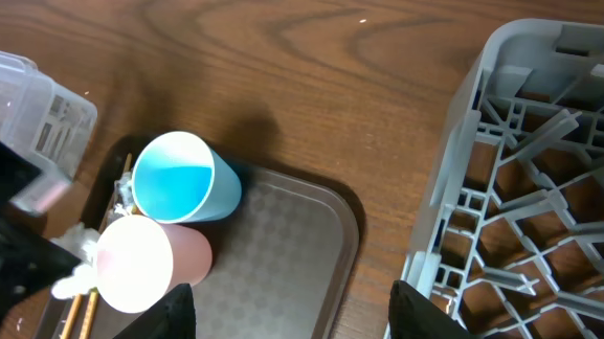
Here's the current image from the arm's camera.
(1) how far away is the light blue cup at x=187, y=189 from the camera in this shot
Roughly is fine.
Solution: Somewhere near 0.33 m.
(2) For a two-finger grasp, how wide is the light blue cup at x=187, y=189? Roughly is fine.
Solution: Roughly 0.09 m.
